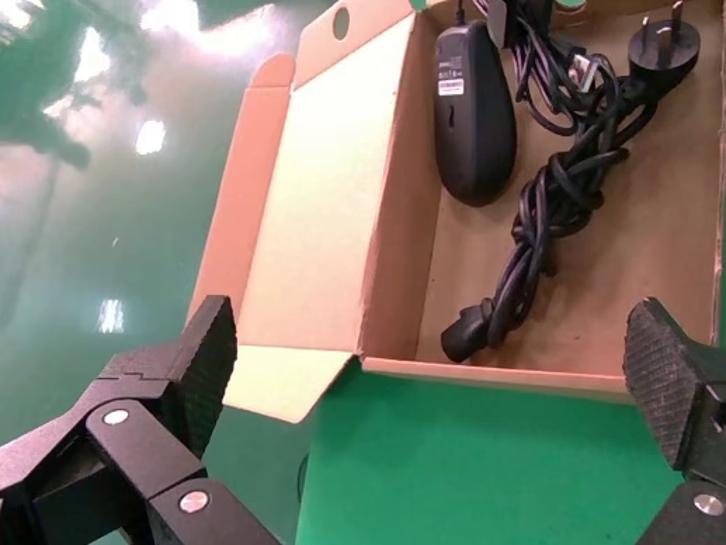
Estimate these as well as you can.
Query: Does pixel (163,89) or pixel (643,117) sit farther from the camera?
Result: pixel (163,89)
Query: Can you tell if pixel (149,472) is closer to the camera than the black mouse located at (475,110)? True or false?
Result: true
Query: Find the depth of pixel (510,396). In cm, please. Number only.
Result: 34.3
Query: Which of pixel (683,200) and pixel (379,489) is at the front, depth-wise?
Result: pixel (683,200)
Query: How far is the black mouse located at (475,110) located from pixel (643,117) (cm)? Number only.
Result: 9.4
